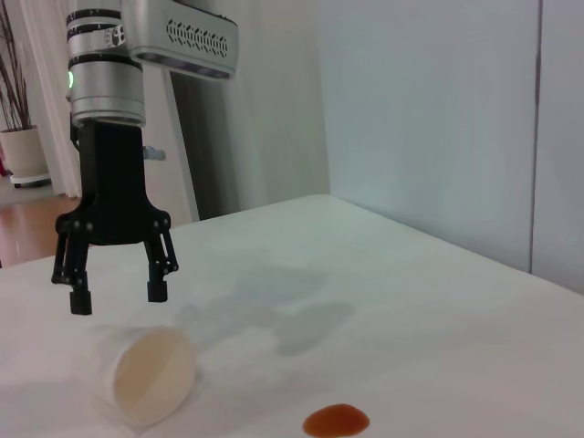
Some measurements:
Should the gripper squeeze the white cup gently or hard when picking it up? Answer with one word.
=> Gently
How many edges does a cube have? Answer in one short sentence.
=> A cube has 12 edges.
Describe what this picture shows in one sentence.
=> A robot arm with a black two-fingered gripper hangs over a white table, where a white cup lies on its side near a reddish-brown spill-like patch.
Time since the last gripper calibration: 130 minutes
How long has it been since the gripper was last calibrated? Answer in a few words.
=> 130 minutes
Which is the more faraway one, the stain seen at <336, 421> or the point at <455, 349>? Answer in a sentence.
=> I think the point at <455, 349>.
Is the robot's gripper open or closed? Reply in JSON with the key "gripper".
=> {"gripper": "open"}
